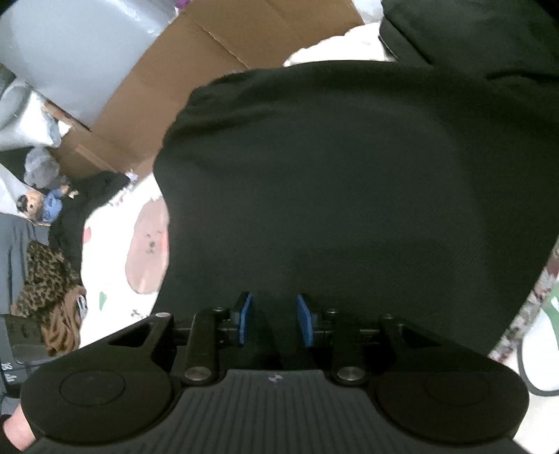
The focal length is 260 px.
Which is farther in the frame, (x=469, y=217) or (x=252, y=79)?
(x=252, y=79)

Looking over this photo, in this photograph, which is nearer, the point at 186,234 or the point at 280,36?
the point at 186,234

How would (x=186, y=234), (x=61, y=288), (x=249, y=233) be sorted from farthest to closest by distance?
(x=61, y=288) > (x=186, y=234) > (x=249, y=233)

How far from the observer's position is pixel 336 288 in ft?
0.539

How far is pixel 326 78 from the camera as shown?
0.764 feet

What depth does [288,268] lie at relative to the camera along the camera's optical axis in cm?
18.8

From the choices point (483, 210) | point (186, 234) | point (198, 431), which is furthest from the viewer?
point (186, 234)

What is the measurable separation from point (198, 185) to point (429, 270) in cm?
27.5

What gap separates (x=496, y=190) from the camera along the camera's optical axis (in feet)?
0.399

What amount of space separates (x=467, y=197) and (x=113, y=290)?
547 millimetres

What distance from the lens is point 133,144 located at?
0.675 meters

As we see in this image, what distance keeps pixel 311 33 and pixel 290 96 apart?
0.681 feet

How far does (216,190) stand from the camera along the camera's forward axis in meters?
0.287

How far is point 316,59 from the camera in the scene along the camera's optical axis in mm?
304

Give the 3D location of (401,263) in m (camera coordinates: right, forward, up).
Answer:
(0.077, 0.147, -0.017)

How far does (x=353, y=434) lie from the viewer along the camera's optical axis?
3.9 centimetres

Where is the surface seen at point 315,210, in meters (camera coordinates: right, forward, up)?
(0.030, 0.199, 0.020)

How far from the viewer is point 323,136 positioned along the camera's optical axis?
229 mm

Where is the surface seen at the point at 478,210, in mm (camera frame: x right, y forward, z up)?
(127, 127, 16)

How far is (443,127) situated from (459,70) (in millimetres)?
62

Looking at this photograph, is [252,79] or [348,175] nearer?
[348,175]

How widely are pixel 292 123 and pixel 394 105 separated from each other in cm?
11.6

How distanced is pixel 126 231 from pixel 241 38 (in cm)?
45.3
